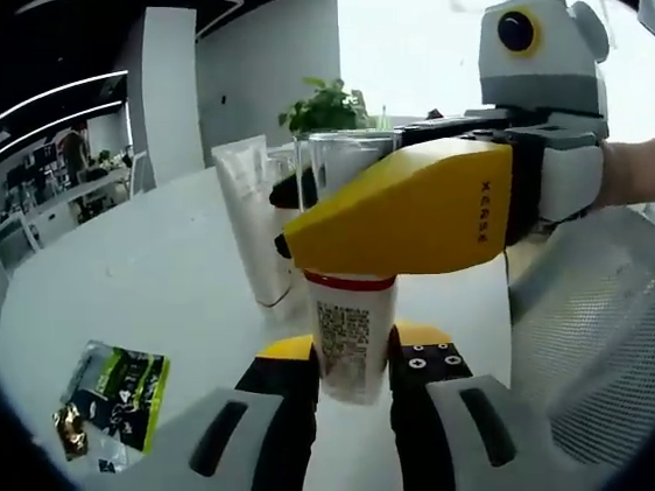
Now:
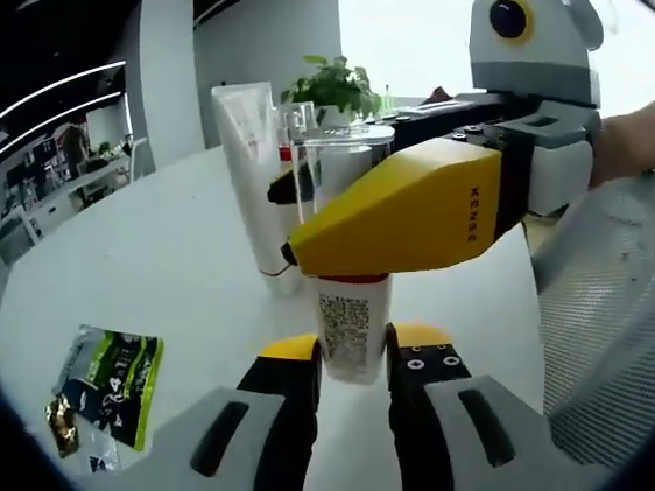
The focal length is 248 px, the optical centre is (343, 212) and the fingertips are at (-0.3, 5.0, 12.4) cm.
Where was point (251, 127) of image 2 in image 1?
[247, 180]
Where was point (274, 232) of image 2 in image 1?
[270, 267]
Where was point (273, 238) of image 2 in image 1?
[269, 273]
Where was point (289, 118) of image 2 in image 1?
[282, 166]
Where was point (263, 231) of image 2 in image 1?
[260, 267]
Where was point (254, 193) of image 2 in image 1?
[251, 233]
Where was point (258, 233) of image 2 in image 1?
[254, 268]
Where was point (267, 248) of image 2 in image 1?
[263, 282]
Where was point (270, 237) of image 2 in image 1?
[267, 272]
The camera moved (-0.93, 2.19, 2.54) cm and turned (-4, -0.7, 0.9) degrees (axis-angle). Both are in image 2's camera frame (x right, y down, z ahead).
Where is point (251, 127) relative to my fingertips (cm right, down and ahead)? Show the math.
Match in image 1: (247, 180)
Lens distortion: too large to triangulate
Depth ≈ 15.9 cm
Right of the camera ≈ -6.6 cm
Down from the camera ≈ -6.0 cm
From the fingertips = (right, down, depth) - fingertips = (-6.6, -6.0, 15.9) - (-0.3, 5.0, 12.4) = (-6.3, -11.0, 3.5) cm
Between the fingers? no
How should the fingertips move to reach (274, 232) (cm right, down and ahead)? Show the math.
Match in image 1: (270, 267)
Lens distortion: too large to triangulate
Depth ≈ 19.3 cm
Right of the camera ≈ -5.6 cm
Down from the camera ≈ 1.6 cm
From the fingertips = (right, down, depth) - fingertips = (-5.6, 1.6, 19.3) - (-0.3, 5.0, 12.4) = (-5.3, -3.4, 6.9) cm
Between the fingers? no
